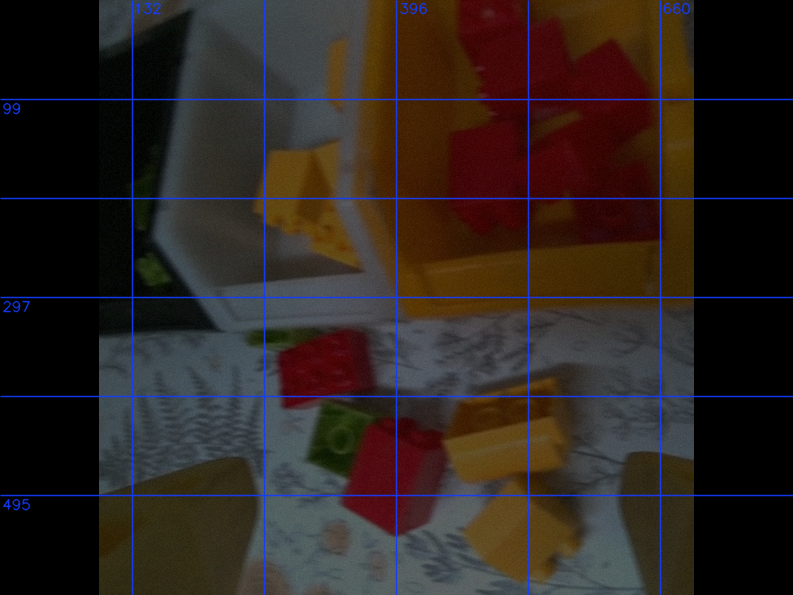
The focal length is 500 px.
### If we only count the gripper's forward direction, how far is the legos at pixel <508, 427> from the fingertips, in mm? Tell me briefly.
82 mm from the fingertips.

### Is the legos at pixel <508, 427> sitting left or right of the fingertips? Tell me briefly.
From what I can see, right.

